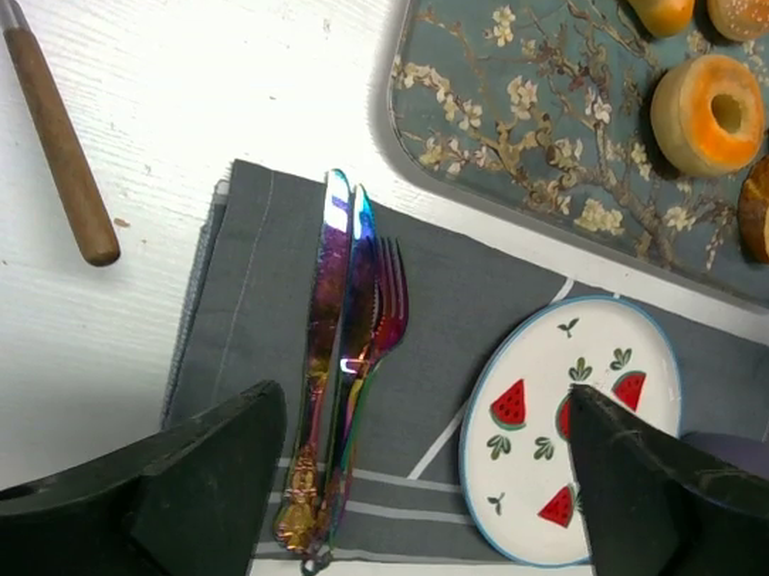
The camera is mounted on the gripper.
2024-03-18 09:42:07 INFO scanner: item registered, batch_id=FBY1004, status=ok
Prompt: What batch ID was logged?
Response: FBY1004

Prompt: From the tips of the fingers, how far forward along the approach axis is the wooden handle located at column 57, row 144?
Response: 114 mm

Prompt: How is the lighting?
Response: Bright, with some glare

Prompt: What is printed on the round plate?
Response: It has red watermelon slices and small green leaves on it.

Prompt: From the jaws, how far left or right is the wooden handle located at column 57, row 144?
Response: 149 mm left

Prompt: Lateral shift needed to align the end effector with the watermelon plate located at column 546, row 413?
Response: 80 mm right

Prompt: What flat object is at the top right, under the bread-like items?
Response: Tray

